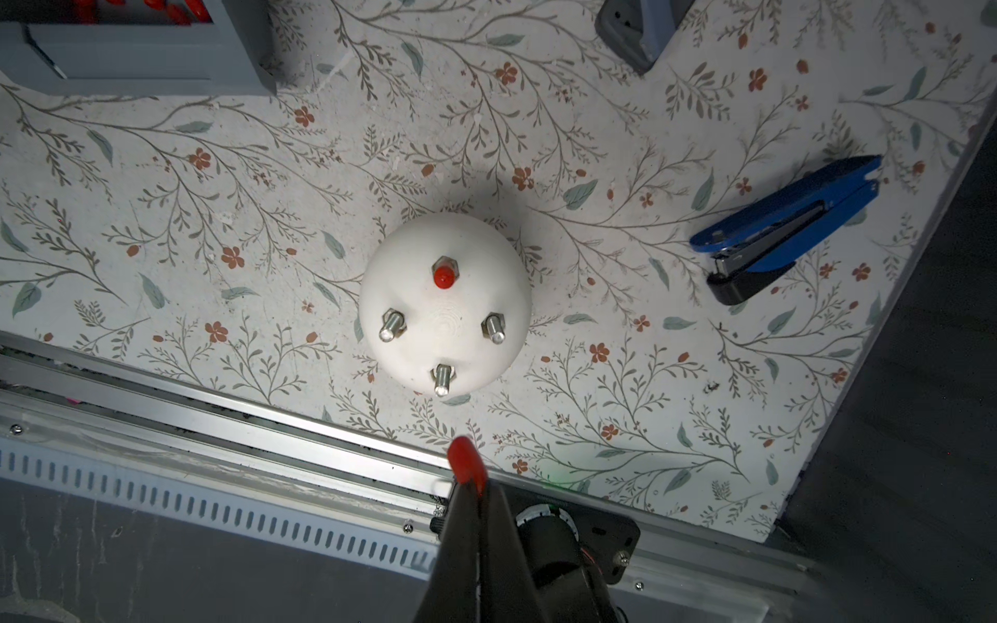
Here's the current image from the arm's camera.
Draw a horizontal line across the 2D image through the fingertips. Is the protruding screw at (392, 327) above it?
Yes.
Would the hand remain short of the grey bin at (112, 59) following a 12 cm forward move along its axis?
yes
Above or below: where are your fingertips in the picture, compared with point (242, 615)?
The fingertips appear above point (242, 615) in the picture.
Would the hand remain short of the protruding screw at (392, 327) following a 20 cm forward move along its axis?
no
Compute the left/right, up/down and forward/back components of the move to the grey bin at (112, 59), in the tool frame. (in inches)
Shift 9.2 in to the left, 4.7 in up and 7.6 in forward.
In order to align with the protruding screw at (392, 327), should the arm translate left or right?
Left for the protruding screw at (392, 327).
